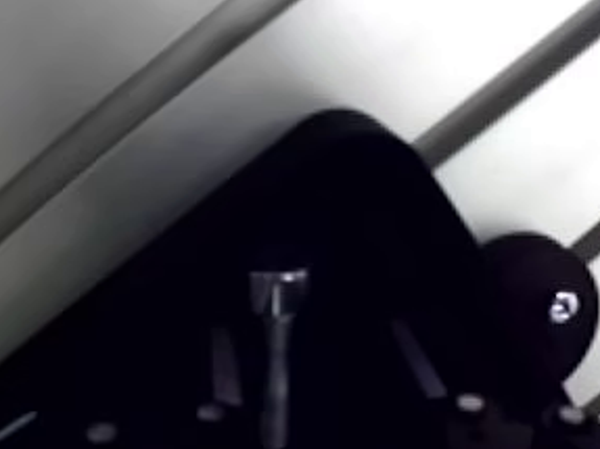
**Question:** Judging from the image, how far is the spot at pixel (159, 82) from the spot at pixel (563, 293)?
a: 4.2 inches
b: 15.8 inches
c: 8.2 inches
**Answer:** a

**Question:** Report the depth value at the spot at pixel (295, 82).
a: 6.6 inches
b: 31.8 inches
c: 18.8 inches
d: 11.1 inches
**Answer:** a

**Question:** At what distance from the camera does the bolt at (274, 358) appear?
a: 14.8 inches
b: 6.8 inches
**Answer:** b

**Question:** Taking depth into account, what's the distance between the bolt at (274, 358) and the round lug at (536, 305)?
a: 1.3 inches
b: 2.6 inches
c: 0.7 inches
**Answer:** b

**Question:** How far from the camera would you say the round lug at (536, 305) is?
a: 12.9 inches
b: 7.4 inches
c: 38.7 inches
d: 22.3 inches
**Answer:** b

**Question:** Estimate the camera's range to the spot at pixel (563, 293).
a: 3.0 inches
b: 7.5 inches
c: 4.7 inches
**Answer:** b

